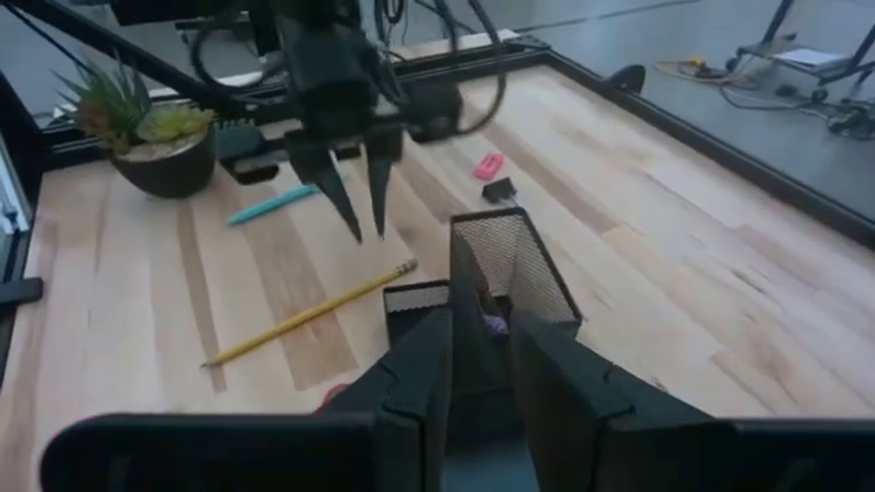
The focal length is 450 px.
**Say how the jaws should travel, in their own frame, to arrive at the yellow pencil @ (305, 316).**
left: 12.0 cm; down: 12.3 cm; forward: 22.2 cm

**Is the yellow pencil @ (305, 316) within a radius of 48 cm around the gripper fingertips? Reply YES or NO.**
YES

